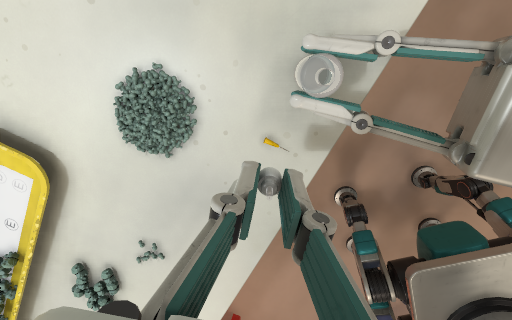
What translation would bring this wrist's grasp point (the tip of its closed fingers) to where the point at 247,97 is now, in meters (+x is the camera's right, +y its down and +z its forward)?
(-0.018, -0.086, 0.097)

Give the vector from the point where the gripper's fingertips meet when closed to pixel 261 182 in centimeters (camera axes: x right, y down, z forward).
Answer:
(-0.5, -0.5, 0.6)

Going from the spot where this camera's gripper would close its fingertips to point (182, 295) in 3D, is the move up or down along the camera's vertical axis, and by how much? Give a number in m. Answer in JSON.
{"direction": "down", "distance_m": 0.018}

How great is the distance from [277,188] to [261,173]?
1.7 cm

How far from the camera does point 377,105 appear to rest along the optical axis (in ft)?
3.214

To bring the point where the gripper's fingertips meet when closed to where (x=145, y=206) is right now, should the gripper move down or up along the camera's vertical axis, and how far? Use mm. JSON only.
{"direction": "down", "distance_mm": 38}

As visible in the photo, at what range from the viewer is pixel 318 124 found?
27.4 centimetres

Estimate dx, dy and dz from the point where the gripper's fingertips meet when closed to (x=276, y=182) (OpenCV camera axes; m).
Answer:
(0.005, -0.005, 0.004)

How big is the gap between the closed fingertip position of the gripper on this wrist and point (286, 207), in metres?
0.025

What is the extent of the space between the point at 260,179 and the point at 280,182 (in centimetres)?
1.4

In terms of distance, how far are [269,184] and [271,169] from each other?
1.5 cm

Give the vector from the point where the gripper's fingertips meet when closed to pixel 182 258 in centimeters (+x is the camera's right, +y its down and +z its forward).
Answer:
(-3.6, 1.5, -7.7)

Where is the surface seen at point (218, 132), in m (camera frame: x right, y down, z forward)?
(-0.042, -0.030, 0.283)

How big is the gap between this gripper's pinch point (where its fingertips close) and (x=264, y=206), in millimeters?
147

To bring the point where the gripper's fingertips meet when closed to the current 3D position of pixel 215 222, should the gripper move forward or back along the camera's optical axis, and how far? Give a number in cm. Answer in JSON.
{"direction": "back", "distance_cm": 6.3}

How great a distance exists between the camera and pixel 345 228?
3.876 feet

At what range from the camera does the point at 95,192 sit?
319 millimetres

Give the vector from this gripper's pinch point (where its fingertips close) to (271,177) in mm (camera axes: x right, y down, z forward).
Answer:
(2, -9, 5)

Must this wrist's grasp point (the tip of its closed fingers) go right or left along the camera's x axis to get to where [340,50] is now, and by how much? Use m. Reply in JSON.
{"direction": "right", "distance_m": 0.055}

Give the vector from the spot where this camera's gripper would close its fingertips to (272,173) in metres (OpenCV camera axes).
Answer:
(0.002, -0.011, 0.007)
